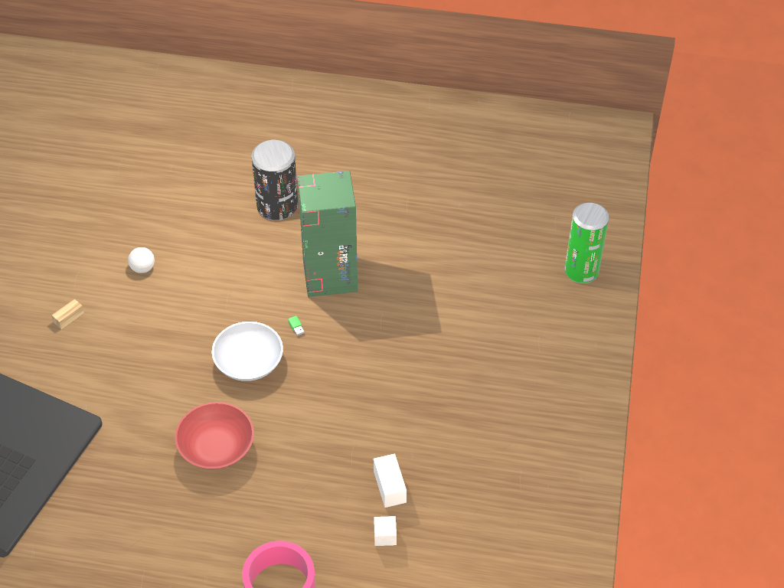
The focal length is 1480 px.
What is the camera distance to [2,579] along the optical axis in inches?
76.97

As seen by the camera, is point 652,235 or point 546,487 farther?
point 652,235

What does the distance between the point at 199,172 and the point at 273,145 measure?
187mm

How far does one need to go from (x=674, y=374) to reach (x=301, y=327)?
3.300 feet

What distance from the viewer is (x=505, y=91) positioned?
2513 millimetres

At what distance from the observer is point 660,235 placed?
123.83 inches

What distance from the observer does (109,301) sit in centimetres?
224.1

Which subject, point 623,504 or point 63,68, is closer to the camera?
point 63,68

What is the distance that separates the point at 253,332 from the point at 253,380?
88 mm

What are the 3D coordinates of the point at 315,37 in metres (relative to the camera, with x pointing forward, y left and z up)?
(2.489, 0.129, 0.432)

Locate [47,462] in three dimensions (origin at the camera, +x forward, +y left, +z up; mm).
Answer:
(2052, 478, -234)

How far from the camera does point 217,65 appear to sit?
2.560 m

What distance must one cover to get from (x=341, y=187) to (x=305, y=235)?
0.086 metres

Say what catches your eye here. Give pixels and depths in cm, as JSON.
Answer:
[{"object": "bowl", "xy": [247, 351], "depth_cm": 218.0}]

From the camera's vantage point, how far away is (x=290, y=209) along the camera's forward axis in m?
2.330

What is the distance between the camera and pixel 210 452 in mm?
2073

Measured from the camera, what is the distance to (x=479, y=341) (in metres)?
2.199

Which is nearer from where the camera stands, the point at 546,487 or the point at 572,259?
the point at 546,487
